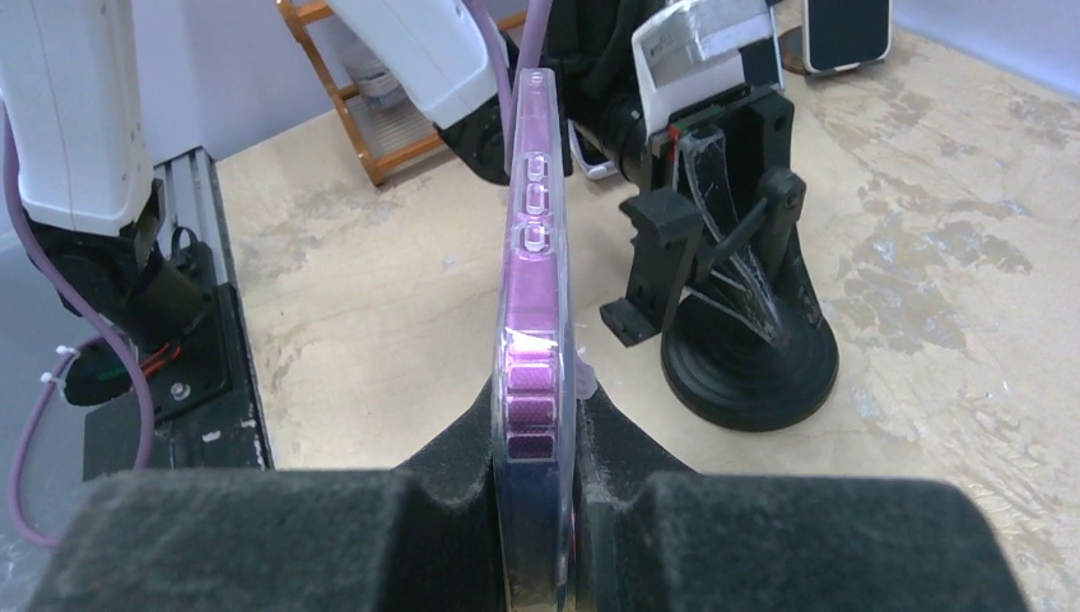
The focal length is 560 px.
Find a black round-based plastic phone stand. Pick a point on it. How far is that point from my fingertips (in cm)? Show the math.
Where the fingertips would meet: at (544, 371), depth ≈ 15.0 cm
Black round-based plastic phone stand: at (755, 385), depth ≈ 34.2 cm
Forward = object depth - fingertip depth = 34.2 - 15.0 = 19.2 cm
Right of the fingertips ≈ 12.9 cm
Down from the fingertips ≈ 2.8 cm
Straight-line distance = √(forward² + right² + down²) = √(19.2² + 12.9² + 2.8²) = 23.3 cm
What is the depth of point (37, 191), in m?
0.34
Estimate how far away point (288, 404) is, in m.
0.42
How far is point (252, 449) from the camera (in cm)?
39.8
